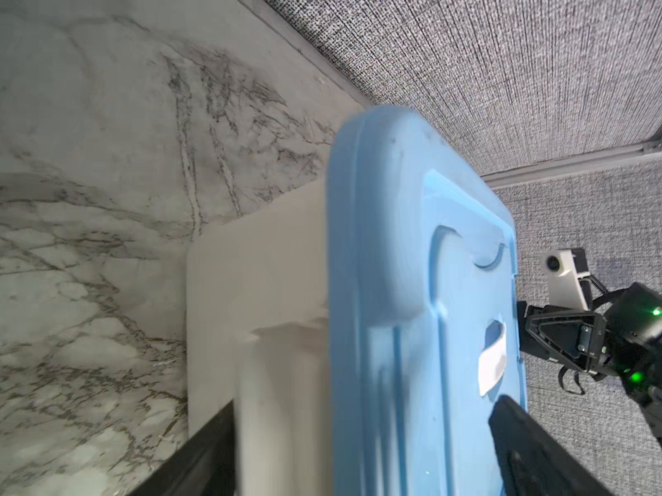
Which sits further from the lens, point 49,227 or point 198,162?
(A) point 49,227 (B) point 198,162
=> (B) point 198,162
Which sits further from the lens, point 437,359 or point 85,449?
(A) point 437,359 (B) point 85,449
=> (B) point 85,449
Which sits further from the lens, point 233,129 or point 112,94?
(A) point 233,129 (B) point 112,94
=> (A) point 233,129
